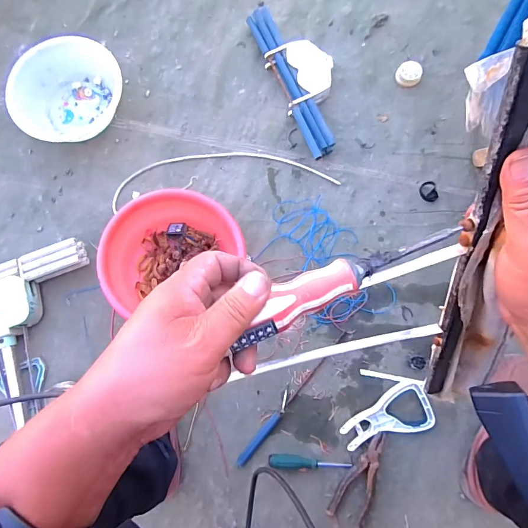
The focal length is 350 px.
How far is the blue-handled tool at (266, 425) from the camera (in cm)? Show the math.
Opposite edges: (289, 392), (237, 467)
True span across the view ≈ 17.1 cm
Span in the image = sqrt((289 - 237)^2 + (467 - 392)^2) = 91 px
Distance = focal length * true span / span in the image = 350 * 17.1 / 91 = 65.8 cm
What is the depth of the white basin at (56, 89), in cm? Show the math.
Opposite edges: (4, 89), (122, 89)
True span across the view ≈ 26.0 cm
Span in the image = 122 - 4 = 118 px
Distance = focal length * true span / span in the image = 350 * 26.0 / 118 = 77.1 cm
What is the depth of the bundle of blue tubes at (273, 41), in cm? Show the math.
Opposite edges: (254, 10), (326, 154)
True span across the view ≈ 35.7 cm
Span in the image = sqrt((326 - 254)^2 + (154 - 10)^2) = 161 px
Distance = focal length * true span / span in the image = 350 * 35.7 / 161 = 77.6 cm
